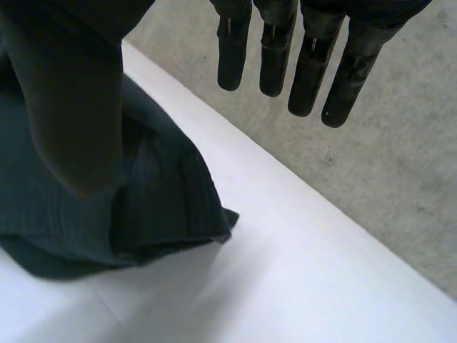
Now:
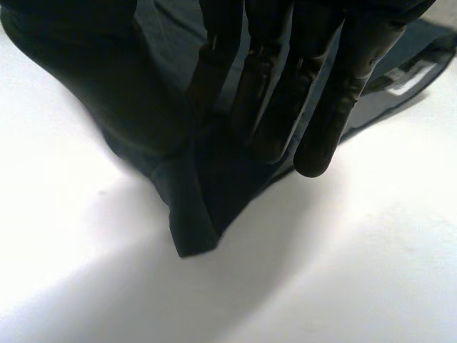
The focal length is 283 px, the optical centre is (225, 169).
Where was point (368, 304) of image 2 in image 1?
out of view
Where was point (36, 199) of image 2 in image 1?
out of view
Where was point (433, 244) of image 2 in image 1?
out of view
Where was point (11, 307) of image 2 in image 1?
out of view
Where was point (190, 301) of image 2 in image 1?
out of view
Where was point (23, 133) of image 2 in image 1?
out of view
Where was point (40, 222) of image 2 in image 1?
out of view
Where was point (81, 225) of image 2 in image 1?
out of view
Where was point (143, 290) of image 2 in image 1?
out of view
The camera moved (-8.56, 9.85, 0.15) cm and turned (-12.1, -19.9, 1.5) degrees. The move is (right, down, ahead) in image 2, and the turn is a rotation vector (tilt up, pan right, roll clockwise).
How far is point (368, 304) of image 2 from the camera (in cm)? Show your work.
Match in image 1: out of view, so can't triangulate
Depth ≈ 25.5 cm
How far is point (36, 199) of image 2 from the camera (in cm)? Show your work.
Match in image 1: out of view, so can't triangulate
Depth ≈ 26.8 cm
